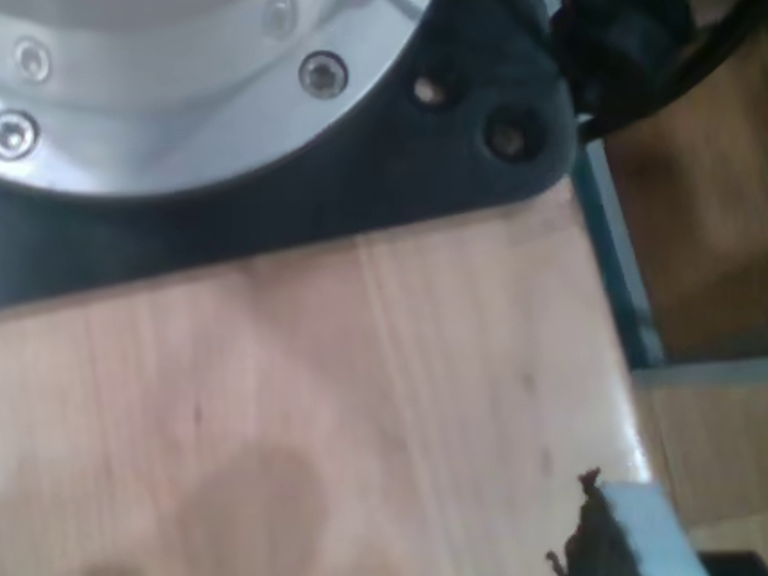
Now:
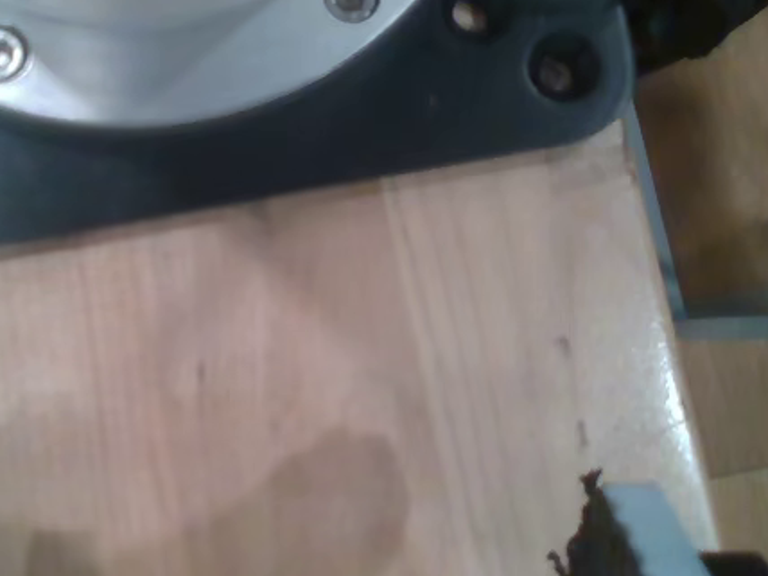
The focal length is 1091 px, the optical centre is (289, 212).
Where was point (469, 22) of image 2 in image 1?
[429, 96]
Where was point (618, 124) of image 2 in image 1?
[566, 182]
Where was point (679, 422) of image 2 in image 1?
[636, 448]
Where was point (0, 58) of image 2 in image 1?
[14, 139]
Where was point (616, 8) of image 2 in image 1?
[559, 80]
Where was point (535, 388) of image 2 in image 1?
[501, 421]
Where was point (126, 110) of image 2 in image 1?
[126, 181]
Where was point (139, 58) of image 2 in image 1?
[137, 134]
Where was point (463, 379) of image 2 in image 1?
[436, 415]
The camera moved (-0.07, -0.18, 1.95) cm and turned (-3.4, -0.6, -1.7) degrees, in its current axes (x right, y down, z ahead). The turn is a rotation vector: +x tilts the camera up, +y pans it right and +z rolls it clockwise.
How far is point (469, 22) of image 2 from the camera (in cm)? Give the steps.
Same point in image 1: (429, 96)
Lens distortion: small
Corrected for the turn = (429, 96) rotated by (3.4, 0.6, 1.7) degrees = (446, 34)
Disparity in x = 446 − 469 = -23 px
Pixels from centre = 446 − 289 = 157 px
Depth = (focal length × move right − pixels from centre × move ahead) ÷ disparity = (1091 × (-0.07) − 157 × 1.95) ÷ (-23) = (-76.37 − 306.15) ÷ (-23) = -382.52 ÷ (-23) = 16.6 cm
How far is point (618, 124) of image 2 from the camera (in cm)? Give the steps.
Same point in image 1: (566, 182)
Lens distortion: small
Corrected for the turn = (566, 182) rotated by (3.4, 0.6, 1.7) degrees = (581, 125)
Disparity in x = 581 − 618 = -37 px
Pixels from centre = 581 − 289 = 292 px
Depth = (focal length × move right − pixels from centre × move ahead) ÷ disparity = (1091 × (-0.07) − 292 × 1.95) ÷ (-37) = (-76.37 − 569.4) ÷ (-37) = -645.77 ÷ (-37) = 17.5 cm
